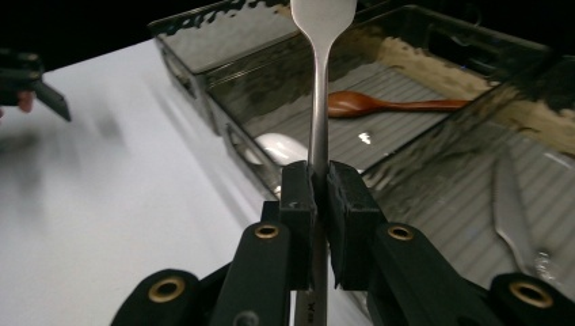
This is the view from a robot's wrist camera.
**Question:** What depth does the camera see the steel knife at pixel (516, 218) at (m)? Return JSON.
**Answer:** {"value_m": 0.224}

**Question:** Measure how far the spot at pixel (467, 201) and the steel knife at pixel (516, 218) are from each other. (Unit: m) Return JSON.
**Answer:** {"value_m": 0.034}

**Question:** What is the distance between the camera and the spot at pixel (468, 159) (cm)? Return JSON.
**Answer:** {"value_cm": 26.5}

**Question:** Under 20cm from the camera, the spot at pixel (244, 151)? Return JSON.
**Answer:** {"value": false}

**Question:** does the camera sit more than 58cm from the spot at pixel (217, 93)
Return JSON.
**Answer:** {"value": false}

